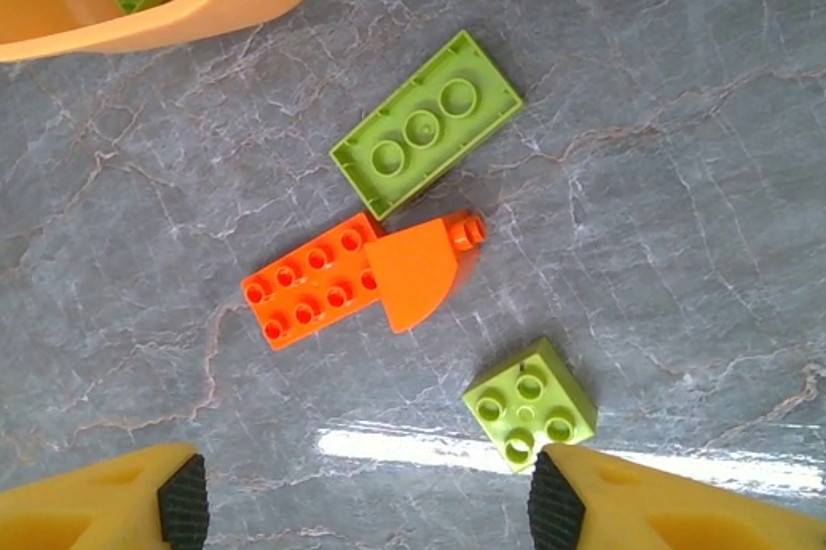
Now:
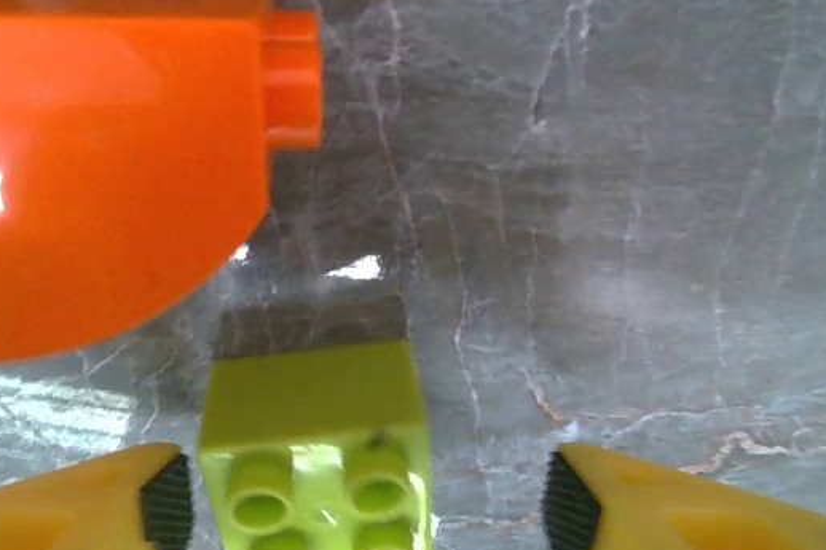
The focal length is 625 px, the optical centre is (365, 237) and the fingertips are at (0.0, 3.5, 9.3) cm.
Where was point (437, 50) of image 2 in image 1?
[528, 212]
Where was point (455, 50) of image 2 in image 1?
[534, 210]
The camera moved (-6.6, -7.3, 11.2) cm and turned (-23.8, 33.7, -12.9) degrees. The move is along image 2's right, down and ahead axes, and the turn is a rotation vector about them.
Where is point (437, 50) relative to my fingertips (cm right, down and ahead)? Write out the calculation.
In image 1: (528, 212)
Lens distortion: small
Without the rotation = (528, 212) rotated by (23.8, -33.7, 12.9) degrees = (179, -81)
Disparity in x = 179 − 437 = -258 px
Pixels from centre = 179 − 365 = -186 px
Depth = (focal length × move right − pixels from centre × move ahead) ÷ disparity = (625 × (-6.6) − (-186) × 11.2) ÷ (-258) = (-4125 − (-2083.2)) ÷ (-258) = -2041.8 ÷ (-258) = 7.9 cm
Right of the camera = (x − centre x) × depth ÷ focal length = (437 − 365) × 7.9 ÷ 625 = 0.9 cm
Down from the camera = (y − centre y) × depth ÷ focal length = (50 − 237) × 7.9 ÷ 625 = -2.4 cm
From the fingertips = (right, down, depth) − fingertips = (0.9, -2.4, 7.9) − (0.0, 3.5, 9.3) = (0.9, -5.9, -1.4) cm
Is that point where the fingertips would close? no
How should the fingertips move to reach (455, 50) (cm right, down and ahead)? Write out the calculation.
In image 1: (534, 210)
Lens distortion: small
Without the rotation = (534, 210) rotated by (23.8, -33.7, 12.9) degrees = (186, -81)
Disparity in x = 186 − 455 = -269 px
Pixels from centre = 186 − 365 = -179 px
Depth = (focal length × move right − pixels from centre × move ahead) ÷ disparity = (625 × (-6.6) − (-179) × 11.2) ÷ (-269) = (-4125 − (-2004.8)) ÷ (-269) = -2120.2 ÷ (-269) = 7.9 cm
Right of the camera = (x − centre x) × depth ÷ focal length = (455 − 365) × 7.9 ÷ 625 = 1.1 cm
Down from the camera = (y − centre y) × depth ÷ focal length = (50 − 237) × 7.9 ÷ 625 = -2.4 cm
From the fingertips = (right, down, depth) − fingertips = (1.1, -2.4, 7.9) − (0.0, 3.5, 9.3) = (1.1, -5.9, -1.4) cm
Is that point where the fingertips would close? no
